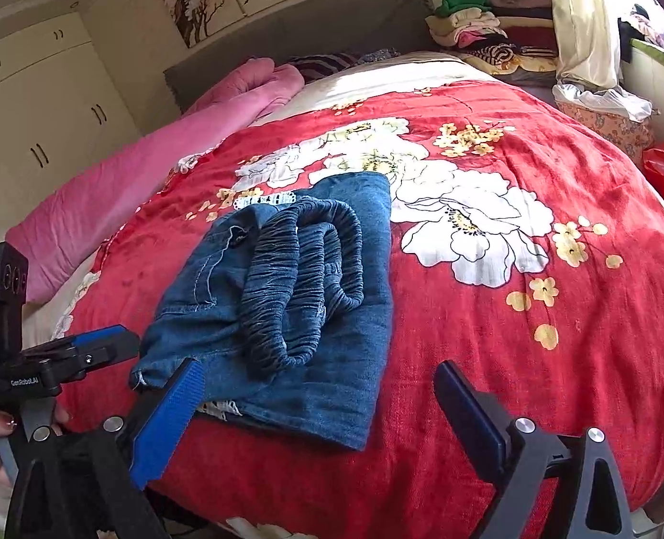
Prompt: How far from the spot at pixel [277, 141] is the spot at pixel [482, 217] (mm)?
Response: 464

Prompt: Could you work out the distance between the spot at pixel [465, 411] and the spot at pixel [174, 235] (mm)?
Response: 441

Prompt: Work out how far the spot at pixel [465, 411] is from the camera's viewpoint. I need it in mm.
Response: 82

Prompt: Give me the range from the camera to the spot at pixel [303, 240]. I need it in mm.
Response: 185

Prompt: Can you tell me whether the spot at pixel [277, 141] or the spot at pixel [482, 217] is closer to the camera?
Response: spot at pixel [482, 217]

